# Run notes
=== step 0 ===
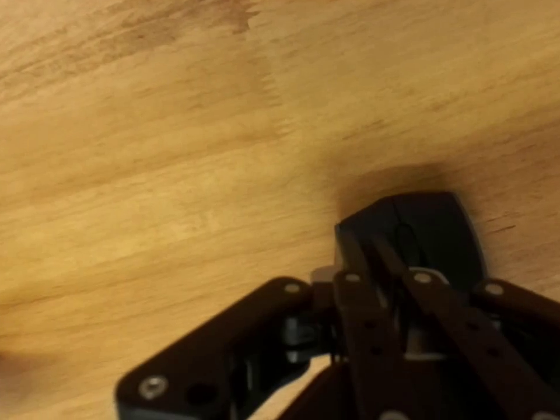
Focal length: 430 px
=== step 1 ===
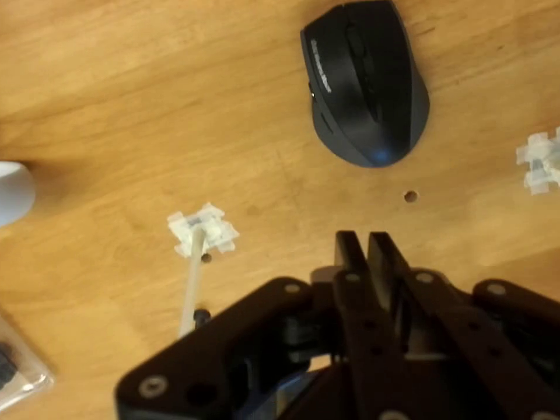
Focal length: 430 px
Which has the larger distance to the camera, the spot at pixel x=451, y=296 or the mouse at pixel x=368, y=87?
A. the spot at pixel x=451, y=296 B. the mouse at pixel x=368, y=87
B
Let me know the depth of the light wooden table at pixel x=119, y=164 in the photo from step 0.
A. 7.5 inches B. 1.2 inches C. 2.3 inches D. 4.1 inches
A
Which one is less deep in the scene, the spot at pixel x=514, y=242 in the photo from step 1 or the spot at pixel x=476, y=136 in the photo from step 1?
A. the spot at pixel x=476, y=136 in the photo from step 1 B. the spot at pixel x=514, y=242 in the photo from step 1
A
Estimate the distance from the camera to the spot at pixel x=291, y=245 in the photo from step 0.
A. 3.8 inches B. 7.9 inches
B
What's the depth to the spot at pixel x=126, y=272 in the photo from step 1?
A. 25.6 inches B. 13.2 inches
B
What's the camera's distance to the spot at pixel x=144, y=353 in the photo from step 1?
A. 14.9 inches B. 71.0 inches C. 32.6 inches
A
